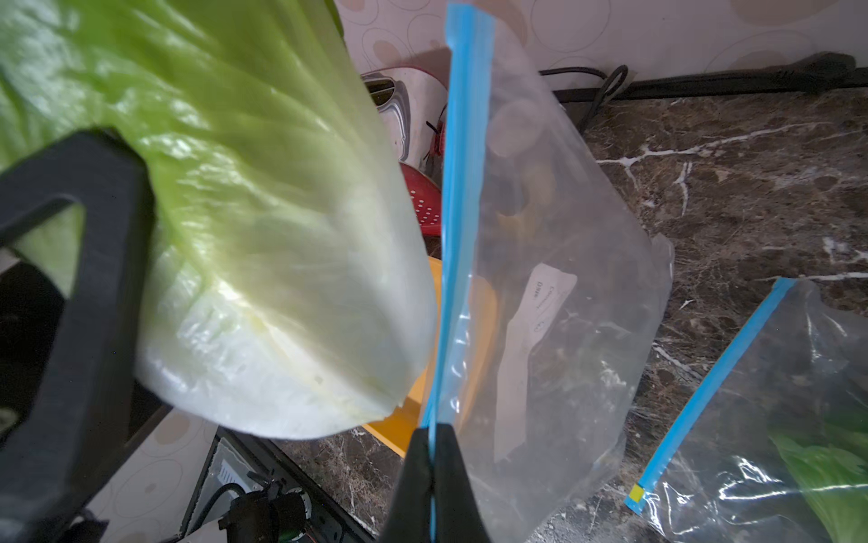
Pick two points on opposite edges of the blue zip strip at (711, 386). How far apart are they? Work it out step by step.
Real size: about 26.5 cm
Opposite edges: (630, 508), (784, 278)
Size in pixels = sqrt((784 - 630)^2 + (508 - 278)^2) = 277 px
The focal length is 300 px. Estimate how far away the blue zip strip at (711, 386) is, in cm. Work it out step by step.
Depth = focal length * real size / size in pixels = 300 * 26.5 / 277 = 28.7 cm
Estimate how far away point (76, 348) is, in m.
0.067
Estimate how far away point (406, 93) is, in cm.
40.8
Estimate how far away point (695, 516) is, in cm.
27.5
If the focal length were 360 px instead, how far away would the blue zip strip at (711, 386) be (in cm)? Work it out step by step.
Depth = focal length * real size / size in pixels = 360 * 26.5 / 277 = 34.4 cm
